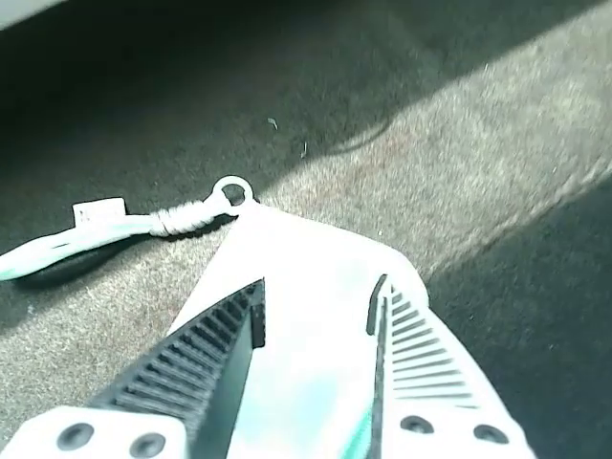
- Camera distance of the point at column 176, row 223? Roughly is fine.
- About 28 cm
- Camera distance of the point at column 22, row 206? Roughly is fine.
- About 30 cm
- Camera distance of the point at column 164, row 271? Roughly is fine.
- About 28 cm
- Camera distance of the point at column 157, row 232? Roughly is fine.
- About 28 cm
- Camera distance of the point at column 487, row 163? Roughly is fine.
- About 27 cm
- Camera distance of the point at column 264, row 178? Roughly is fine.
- About 28 cm
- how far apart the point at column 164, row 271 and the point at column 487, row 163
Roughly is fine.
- About 22 cm
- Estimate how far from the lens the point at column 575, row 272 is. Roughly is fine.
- About 26 cm
